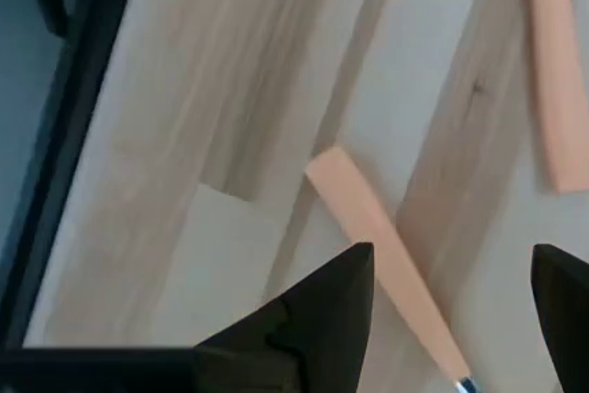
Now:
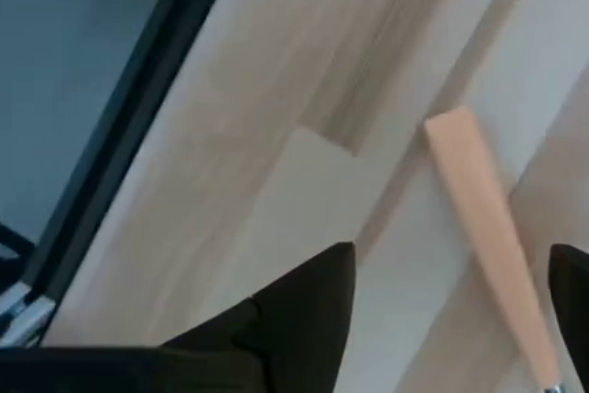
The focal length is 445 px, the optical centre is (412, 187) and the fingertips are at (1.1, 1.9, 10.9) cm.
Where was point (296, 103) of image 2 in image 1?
[194, 164]
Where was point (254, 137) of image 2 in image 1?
[161, 200]
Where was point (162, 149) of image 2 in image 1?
[81, 223]
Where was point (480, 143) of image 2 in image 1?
[359, 176]
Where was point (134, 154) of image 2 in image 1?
[57, 226]
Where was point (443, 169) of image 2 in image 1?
[331, 206]
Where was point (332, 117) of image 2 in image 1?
[227, 171]
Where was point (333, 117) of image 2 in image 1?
[229, 170]
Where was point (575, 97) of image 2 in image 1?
[439, 118]
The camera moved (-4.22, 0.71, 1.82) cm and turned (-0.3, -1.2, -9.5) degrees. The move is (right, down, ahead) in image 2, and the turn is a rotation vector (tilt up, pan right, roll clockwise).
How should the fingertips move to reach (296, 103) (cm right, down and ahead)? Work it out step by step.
Same point in image 1: (194, 164)
Lens distortion: small
With the camera's turn undone = (194, 164) rotated by (0.3, 1.2, 9.5) degrees = (212, 127)
Disparity in x = 212 − 296 = -84 px
Pixels from centre = 212 − 412 = -200 px
Depth = (focal length × move right − pixels from centre × move ahead) ÷ disparity = (445 × (-4.22) − (-200) × 1.82) ÷ (-84) = (-1877.9 − (-364)) ÷ (-84) = -1513.9 ÷ (-84) = 18.0 cm
Right of the camera = (x − centre x) × depth ÷ focal length = (296 − 412) × 18.0 ÷ 445 = -4.7 cm
Down from the camera = (y − centre y) × depth ÷ focal length = (103 − 187) × 18.0 ÷ 445 = -3.4 cm
From the fingertips = (right, down, depth) − fingertips = (-4.7, -3.4, 18.0) − (1.1, 1.9, 10.9) = (-5.8, -5.3, 7.1) cm
Between the fingers? no
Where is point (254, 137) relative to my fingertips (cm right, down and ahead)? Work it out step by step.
Same point in image 1: (161, 200)
Lens distortion: small
With the camera's turn undone = (161, 200) rotated by (0.3, 1.2, 9.5) degrees = (175, 157)
Disparity in x = 175 − 254 = -79 px
Pixels from centre = 175 − 412 = -237 px
Depth = (focal length × move right − pixels from centre × move ahead) ÷ disparity = (445 × (-4.22) − (-237) × 1.82) ÷ (-79) = (-1877.9 − (-431.34)) ÷ (-79) = -1446.56 ÷ (-79) = 18.3 cm
Right of the camera = (x − centre x) × depth ÷ focal length = (254 − 412) × 18.3 ÷ 445 = -6.5 cm
Down from the camera = (y − centre y) × depth ÷ focal length = (137 − 187) × 18.3 ÷ 445 = -2.1 cm
From the fingertips = (right, down, depth) − fingertips = (-6.5, -2.1, 18.3) − (1.1, 1.9, 10.9) = (-7.6, -4.0, 7.4) cm
Between the fingers? no
